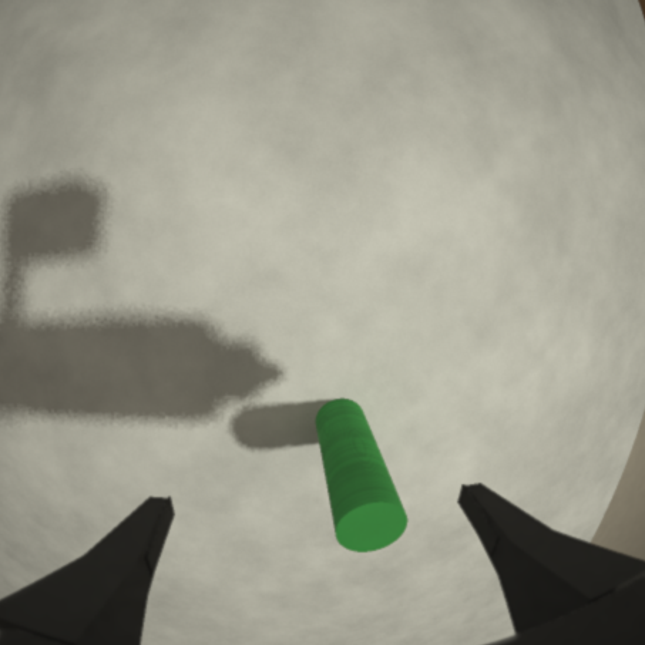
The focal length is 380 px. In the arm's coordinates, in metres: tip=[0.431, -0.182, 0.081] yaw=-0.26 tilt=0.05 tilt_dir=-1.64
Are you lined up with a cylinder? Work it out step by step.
Cylinder: at (358, 480)
Going straight down, the gripper lands at: (300, 369)
Gap right in the picture ≈ 0.019 m
Gap up in the picture ≈ -0.020 m
Picture right, in the arm's axes = (cos(yaw), sin(yaw)) = (cos(-0.26), sin(-0.26)) = (0.966, -0.257)
Picture up, in the arm's axes = (-sin(yaw), cos(yaw)) = (0.257, 0.966)
Move = gap right × picture right + gap up × picture up = 0.019 × (0.966, -0.257) + (-0.020) × (0.257, 0.966) = (0.013, -0.024) m
Goal = tip + move = (0.431, -0.182) + (0.013, -0.024) = (0.444, -0.206) m
Length of the move = √(0.013² + (-0.024)²) = 0.027 m
Lined up (within 0.02 m)? 0.027 ≥ 0.02, so no
